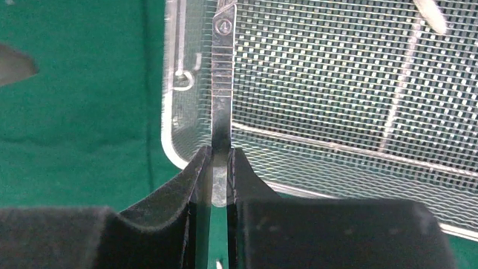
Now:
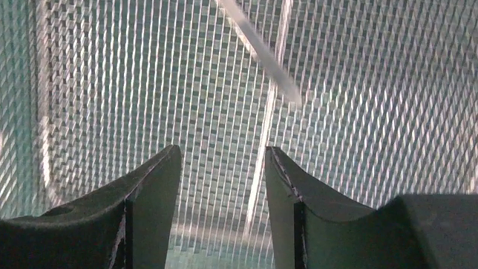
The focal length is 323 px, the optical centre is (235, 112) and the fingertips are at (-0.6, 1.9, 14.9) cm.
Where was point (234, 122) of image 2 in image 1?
[380, 52]
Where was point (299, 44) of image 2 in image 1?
out of view
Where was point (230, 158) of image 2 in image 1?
[371, 85]
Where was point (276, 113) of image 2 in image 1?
[420, 44]
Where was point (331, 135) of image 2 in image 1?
[473, 64]
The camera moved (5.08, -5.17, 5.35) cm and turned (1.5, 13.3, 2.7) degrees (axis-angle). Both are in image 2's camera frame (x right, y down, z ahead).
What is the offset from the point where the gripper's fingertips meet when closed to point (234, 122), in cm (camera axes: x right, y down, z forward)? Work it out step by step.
Match in image 1: (380, 52)
Lens distortion: small
Corrected for the turn = (380, 52) rotated by (-1.5, -13.3, -2.7) degrees = (294, 60)
Parallax in y = 60 - 122 = -62 px
Pixels from centre = 60 - 112 = -52 px
Depth = (focal length * move down - pixels from centre * move ahead) / parallax = (323 * (-5.17) - (-52) * 5.35) / (-62) = (-1669.91 - (-278.2)) / (-62) = -1391.71 / (-62) = 22.4 cm
Right of the camera = (x - centre x) * depth / focal length = (234 - 235) * 22.4 / 323 = -0.1 cm
Down from the camera = (y - centre y) * depth / focal length = (122 - 112) * 22.4 / 323 = 0.7 cm
Offset = (right, down, depth) - fingertips = (-0.1, 0.7, 22.4) - (-0.6, 1.9, 14.9) = (0.5, -1.2, 7.5) cm
Between the fingers? no
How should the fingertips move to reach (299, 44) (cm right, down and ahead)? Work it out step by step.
Match in image 1: out of view, so can't triangulate
Depth ~ 20.5 cm
Right of the camera = (x - centre x) * depth / focal length = (299 - 235) * 20.5 / 323 = 4.1 cm
Down from the camera = (y - centre y) * depth / focal length = (44 - 112) * 20.5 / 323 = -4.3 cm
Offset = (right, down, depth) - fingertips = (4.1, -4.3, 20.5) - (-0.6, 1.9, 14.9) = (4.7, -6.2, 5.6) cm
Between the fingers? no
